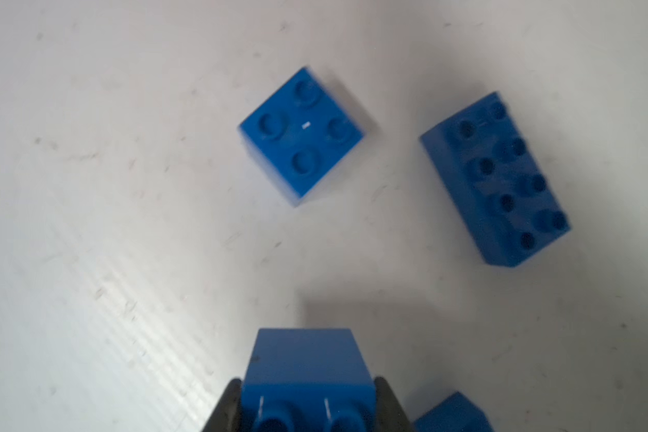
A gripper closing on the blue cube needs an opening of about 0.032 m.
From the lens, the blue cube is about 0.118 m away.
From the lens, the blue lego brick near x=305, y=370 is about 0.087 m away.
In the real scene, the long blue brick near x=495, y=180 and the blue cube near x=300, y=134 are separated by 0.086 m, point to point.
Physically, the long blue brick near x=495, y=180 is about 0.061 m in length.
